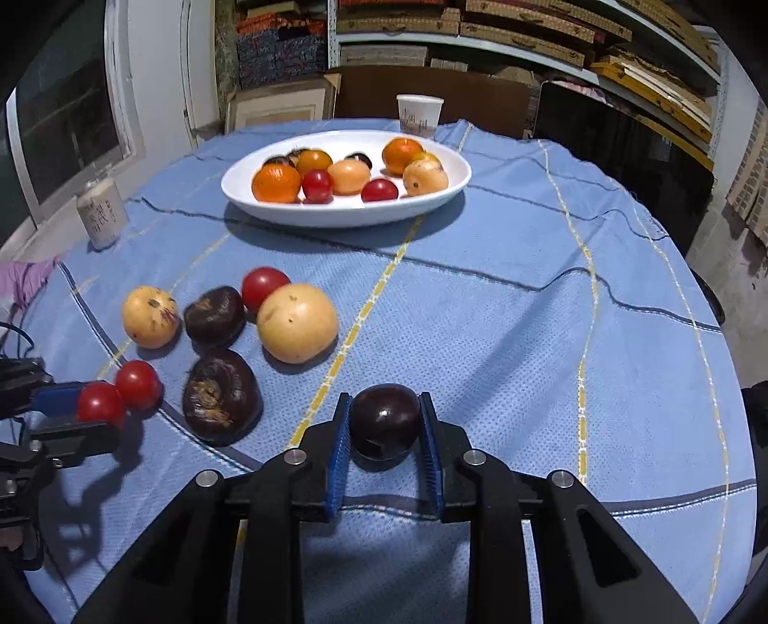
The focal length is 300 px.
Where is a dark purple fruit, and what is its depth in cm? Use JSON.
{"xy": [385, 414], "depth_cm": 10.2}
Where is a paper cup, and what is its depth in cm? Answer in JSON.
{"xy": [420, 111], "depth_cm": 35.2}
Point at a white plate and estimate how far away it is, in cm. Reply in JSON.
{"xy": [345, 211], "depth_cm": 19.0}
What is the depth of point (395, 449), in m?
0.103
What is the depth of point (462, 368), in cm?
15.3
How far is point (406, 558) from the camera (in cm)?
8.8
